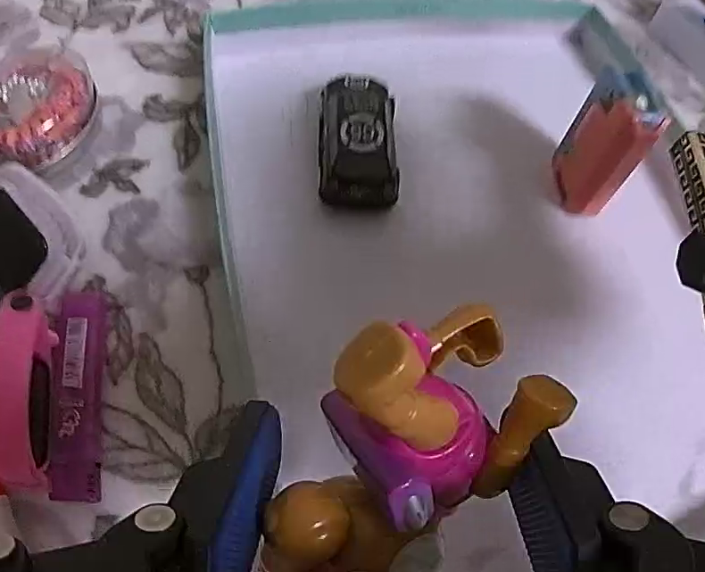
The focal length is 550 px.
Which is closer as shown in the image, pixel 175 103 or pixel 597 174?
pixel 597 174

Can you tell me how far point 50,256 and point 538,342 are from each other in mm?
191

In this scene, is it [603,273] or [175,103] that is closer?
[603,273]

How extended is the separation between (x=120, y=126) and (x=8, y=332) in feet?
0.439

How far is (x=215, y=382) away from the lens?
199mm

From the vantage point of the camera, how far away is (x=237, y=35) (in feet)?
0.845

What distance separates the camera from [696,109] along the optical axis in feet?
0.978

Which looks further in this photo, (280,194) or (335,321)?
(280,194)

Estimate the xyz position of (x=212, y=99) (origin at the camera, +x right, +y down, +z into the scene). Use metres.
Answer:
(-0.059, -0.078, 0.217)

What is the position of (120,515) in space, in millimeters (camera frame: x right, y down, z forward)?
(-84, 82, 173)

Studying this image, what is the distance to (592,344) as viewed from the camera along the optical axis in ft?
0.703

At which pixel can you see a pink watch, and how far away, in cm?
[18, 402], 14.5 cm

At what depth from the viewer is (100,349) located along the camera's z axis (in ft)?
0.633

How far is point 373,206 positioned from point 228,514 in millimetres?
161

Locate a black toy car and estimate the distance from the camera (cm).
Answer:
[357, 144], 21.2 cm

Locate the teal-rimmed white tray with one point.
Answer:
[220,161]

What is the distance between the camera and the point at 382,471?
0.091 m

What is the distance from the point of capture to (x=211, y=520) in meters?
0.079

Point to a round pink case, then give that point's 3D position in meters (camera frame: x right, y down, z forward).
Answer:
(31, 103), at (-0.155, -0.085, 0.220)

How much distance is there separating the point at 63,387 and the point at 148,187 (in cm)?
9.8

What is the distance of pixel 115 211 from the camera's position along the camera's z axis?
227 mm

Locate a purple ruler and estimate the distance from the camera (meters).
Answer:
(80, 393), 0.180 meters
